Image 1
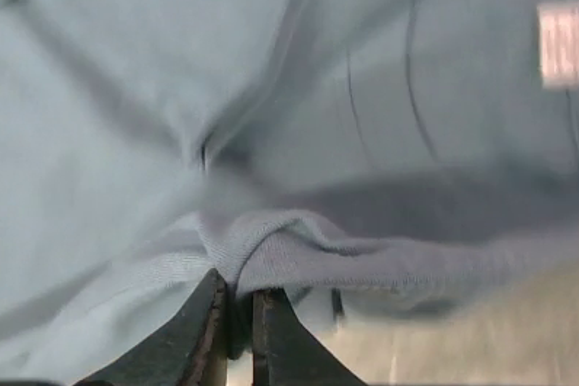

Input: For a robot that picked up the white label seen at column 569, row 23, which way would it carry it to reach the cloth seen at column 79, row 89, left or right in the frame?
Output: left
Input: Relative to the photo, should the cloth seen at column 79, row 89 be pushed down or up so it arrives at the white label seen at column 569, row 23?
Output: up
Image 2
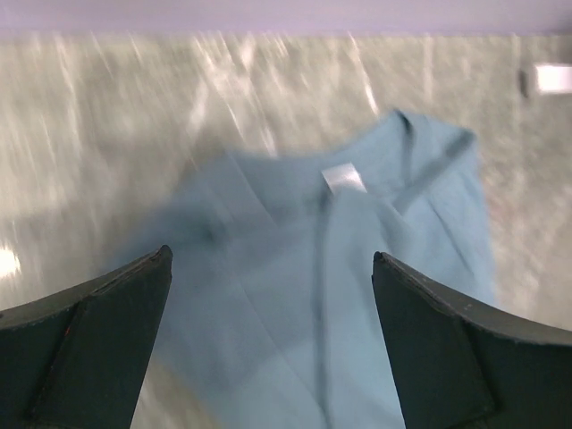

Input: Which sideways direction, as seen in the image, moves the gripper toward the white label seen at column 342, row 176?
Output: right
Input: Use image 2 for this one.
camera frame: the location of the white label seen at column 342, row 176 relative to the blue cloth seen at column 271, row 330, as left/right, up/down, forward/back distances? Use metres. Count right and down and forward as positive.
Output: [0.051, -0.102, 0.030]
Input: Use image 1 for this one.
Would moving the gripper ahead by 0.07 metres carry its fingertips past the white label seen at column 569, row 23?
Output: no
